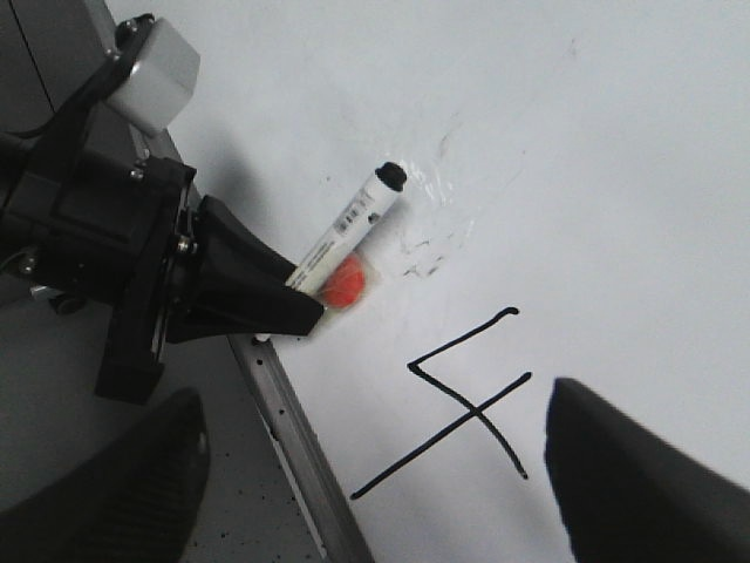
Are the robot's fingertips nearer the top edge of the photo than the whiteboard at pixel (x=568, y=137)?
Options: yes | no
no
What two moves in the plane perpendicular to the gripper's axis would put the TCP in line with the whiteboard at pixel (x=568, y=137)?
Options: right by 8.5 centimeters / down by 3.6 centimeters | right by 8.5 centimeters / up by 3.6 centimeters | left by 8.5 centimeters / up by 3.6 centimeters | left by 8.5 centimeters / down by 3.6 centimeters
right by 8.5 centimeters / up by 3.6 centimeters
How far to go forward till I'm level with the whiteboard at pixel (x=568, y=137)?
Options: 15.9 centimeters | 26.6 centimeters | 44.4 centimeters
15.9 centimeters
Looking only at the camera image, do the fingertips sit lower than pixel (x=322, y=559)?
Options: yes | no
no
